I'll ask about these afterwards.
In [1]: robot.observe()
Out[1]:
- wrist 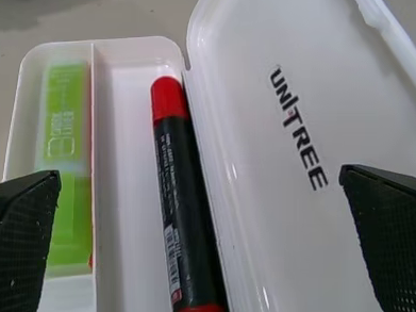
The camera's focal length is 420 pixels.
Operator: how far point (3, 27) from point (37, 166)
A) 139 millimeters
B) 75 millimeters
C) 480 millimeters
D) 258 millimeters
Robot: A) 139 millimeters
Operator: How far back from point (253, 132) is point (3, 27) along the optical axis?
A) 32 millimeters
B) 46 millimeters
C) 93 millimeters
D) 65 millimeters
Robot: C) 93 millimeters
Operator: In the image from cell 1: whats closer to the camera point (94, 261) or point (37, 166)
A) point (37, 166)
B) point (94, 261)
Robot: B) point (94, 261)
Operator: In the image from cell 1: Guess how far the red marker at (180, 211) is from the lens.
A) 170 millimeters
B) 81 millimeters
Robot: A) 170 millimeters
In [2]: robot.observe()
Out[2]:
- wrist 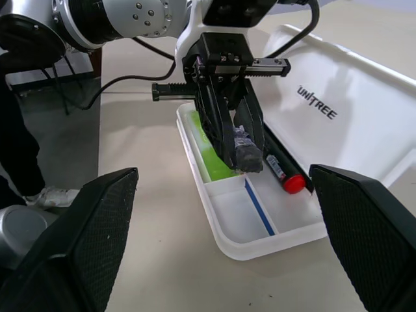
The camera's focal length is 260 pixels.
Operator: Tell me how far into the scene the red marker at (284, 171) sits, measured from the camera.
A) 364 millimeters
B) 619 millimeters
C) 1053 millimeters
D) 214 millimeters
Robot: D) 214 millimeters
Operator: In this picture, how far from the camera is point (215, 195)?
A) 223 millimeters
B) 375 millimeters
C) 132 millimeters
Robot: A) 223 millimeters
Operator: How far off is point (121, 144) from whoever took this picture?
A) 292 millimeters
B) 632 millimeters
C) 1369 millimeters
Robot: A) 292 millimeters
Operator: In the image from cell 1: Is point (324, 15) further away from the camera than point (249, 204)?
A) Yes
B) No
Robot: B) No
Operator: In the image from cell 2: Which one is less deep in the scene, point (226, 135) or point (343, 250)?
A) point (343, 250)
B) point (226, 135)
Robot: A) point (343, 250)
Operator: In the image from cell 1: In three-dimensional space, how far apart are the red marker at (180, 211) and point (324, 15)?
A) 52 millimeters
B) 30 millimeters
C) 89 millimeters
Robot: C) 89 millimeters
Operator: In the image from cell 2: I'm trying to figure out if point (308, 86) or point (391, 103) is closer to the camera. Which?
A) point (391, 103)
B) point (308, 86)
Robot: A) point (391, 103)
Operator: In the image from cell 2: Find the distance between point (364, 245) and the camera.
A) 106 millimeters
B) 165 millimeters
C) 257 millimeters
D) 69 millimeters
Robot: D) 69 millimeters
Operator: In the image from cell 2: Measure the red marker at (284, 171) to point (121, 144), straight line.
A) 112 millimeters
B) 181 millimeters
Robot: B) 181 millimeters
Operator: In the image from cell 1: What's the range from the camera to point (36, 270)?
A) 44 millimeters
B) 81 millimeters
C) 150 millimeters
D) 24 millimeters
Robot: B) 81 millimeters
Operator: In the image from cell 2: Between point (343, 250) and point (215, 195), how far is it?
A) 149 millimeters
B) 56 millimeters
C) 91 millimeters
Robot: A) 149 millimeters
